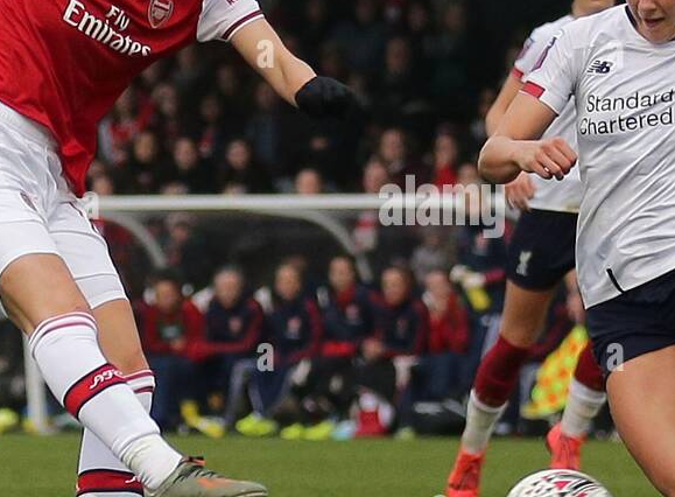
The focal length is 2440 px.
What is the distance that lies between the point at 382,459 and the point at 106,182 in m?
5.92

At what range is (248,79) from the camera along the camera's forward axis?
75.2 feet

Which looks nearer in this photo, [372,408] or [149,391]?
[149,391]

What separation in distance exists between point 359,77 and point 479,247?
5.69 m

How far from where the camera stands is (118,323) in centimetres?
658

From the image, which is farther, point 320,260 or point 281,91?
point 320,260

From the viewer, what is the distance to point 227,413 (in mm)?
17450

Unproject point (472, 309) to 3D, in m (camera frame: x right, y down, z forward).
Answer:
(0.95, 0.43, 17.13)

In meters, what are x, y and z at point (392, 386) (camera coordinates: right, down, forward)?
(0.39, 0.97, 17.18)

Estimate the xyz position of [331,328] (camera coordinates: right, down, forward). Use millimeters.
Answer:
(-41, 566, 17312)

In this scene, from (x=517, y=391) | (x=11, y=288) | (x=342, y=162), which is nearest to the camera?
(x=11, y=288)

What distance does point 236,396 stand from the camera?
1742 centimetres

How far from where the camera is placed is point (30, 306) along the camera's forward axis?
6.15 metres

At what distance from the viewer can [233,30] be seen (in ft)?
22.0

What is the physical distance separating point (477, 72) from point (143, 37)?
51.8 ft

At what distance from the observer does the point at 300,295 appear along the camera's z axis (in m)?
17.5

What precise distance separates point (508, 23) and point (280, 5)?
2759 millimetres

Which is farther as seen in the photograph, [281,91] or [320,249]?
[320,249]

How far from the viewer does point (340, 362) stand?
56.7 ft

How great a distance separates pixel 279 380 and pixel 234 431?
20.1 inches

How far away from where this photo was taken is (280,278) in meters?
17.7

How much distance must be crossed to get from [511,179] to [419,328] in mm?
10793

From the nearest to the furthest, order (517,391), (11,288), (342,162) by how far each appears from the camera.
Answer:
(11,288)
(517,391)
(342,162)
